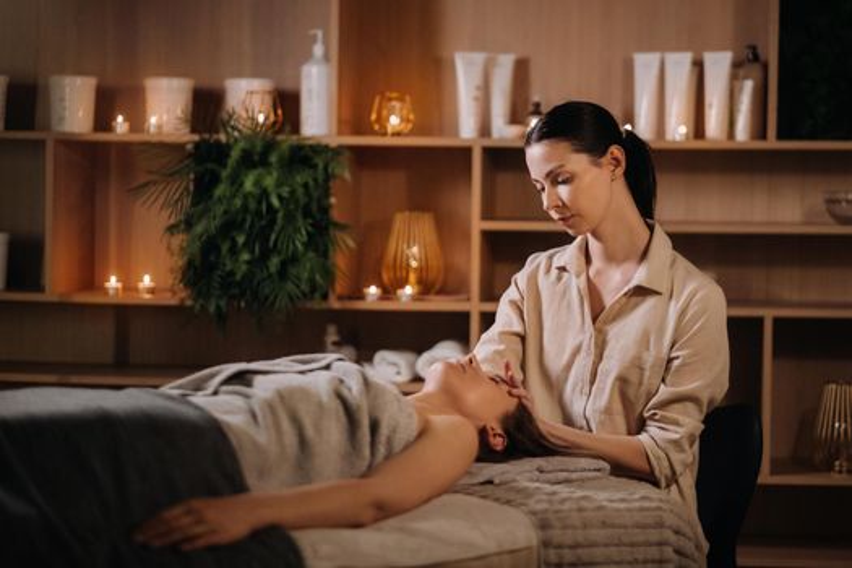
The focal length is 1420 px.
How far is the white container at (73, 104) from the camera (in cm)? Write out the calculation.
Opposite edges: (73, 75), (73, 133)
Actual size: about 17.3 cm
Size in the image = 133 - 75 = 58 px
Depth = focal length * actual size / size in the image = 1420 * 17.3 / 58 = 423.6 cm
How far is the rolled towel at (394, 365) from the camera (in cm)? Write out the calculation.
Opposite edges: (364, 365), (415, 369)
Actual size: about 15.1 cm
Size in the image = sqrt((415 - 364)^2 + (369 - 365)^2) = 51 px
Depth = focal length * actual size / size in the image = 1420 * 15.1 / 51 = 420.4 cm
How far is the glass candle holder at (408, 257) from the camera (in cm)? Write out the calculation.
Opposite edges: (419, 211), (419, 294)
Actual size: about 24.9 cm
Size in the image = 294 - 211 = 83 px
Depth = focal length * actual size / size in the image = 1420 * 24.9 / 83 = 426.0 cm
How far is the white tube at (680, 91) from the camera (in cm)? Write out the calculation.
Opposite edges: (680, 51), (680, 141)
Actual size: about 26.1 cm
Size in the image = 141 - 51 = 90 px
Depth = focal length * actual size / size in the image = 1420 * 26.1 / 90 = 411.8 cm
